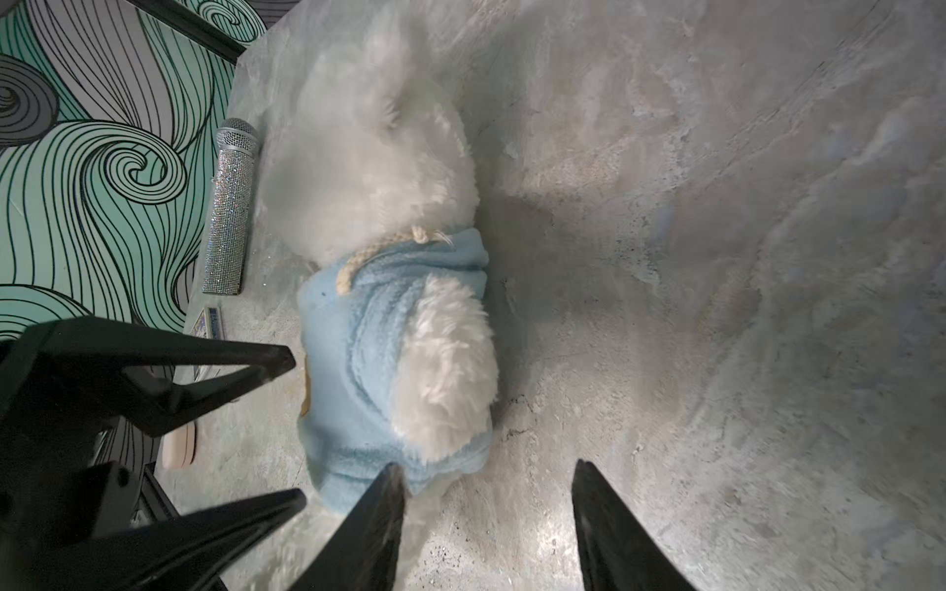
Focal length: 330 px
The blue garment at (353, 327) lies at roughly 12.6 cm from the camera.
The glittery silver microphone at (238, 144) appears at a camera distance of 45.4 cm.
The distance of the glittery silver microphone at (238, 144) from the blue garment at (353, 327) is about 48.1 cm.
